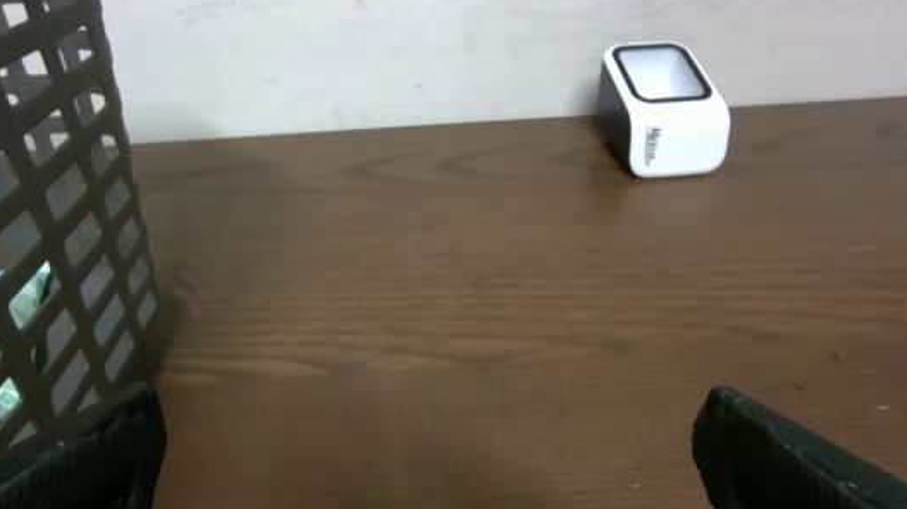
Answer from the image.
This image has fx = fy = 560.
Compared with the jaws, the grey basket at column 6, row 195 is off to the left.
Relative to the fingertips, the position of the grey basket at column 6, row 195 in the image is higher.
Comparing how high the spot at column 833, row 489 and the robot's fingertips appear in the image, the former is lower.
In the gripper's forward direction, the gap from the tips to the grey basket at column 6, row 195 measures 9.9 cm.
